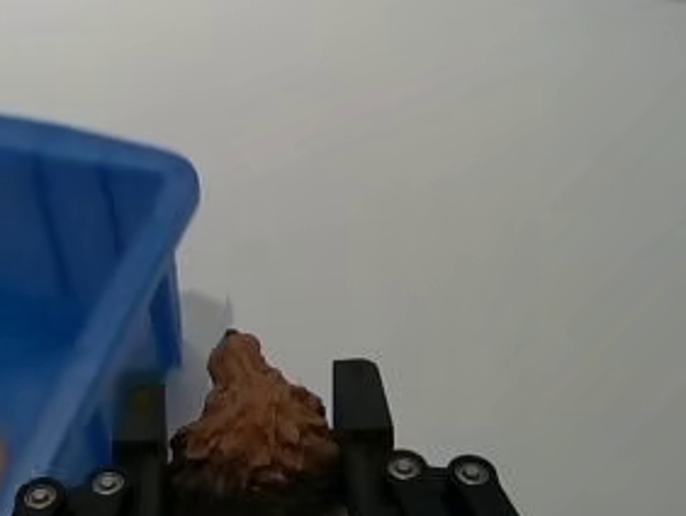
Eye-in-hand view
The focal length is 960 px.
nearest pick (the surface at <563, 266>, the surface at <188, 52>) - the surface at <563, 266>
range the surface at <563, 266> to the surface at <3, 1> - 29.6 centimeters
the surface at <422, 324> distance to camera - 33.0 centimeters
the surface at <524, 424>–the surface at <188, 52> distance - 22.6 centimeters
distance from camera to the surface at <62, 247> - 30.5 centimeters
camera depth of the surface at <3, 1> - 45.3 centimeters
estimated depth of the surface at <414, 96> - 41.1 centimeters
